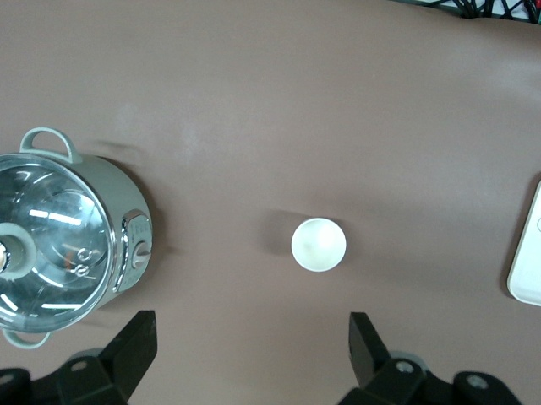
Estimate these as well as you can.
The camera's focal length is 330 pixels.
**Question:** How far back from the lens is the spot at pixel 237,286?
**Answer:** Somewhere near 56.1 cm.

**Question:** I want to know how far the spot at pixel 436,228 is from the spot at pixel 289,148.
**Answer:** Approximately 27.5 cm.

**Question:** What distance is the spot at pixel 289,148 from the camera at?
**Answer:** 53.3 cm or so.

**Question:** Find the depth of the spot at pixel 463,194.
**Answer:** About 53.0 cm from the camera.

